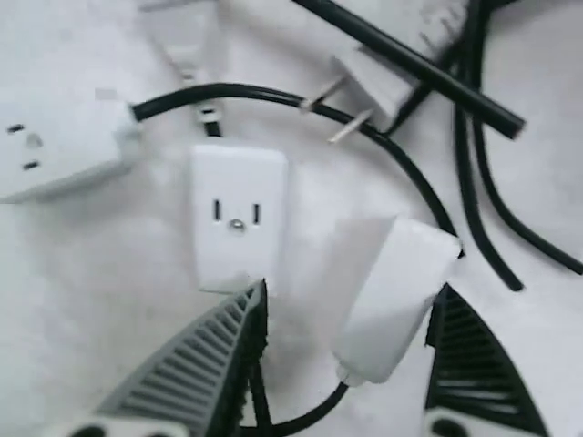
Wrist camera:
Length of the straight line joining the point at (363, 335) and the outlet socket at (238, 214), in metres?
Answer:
0.056 m.
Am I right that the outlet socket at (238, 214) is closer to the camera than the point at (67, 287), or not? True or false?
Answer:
True.
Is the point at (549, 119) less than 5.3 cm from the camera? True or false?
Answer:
False.
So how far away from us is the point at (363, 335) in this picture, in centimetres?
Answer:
13.2 cm.
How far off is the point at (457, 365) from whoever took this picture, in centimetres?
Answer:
9.1 cm.
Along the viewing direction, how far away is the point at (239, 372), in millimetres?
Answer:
96 mm.
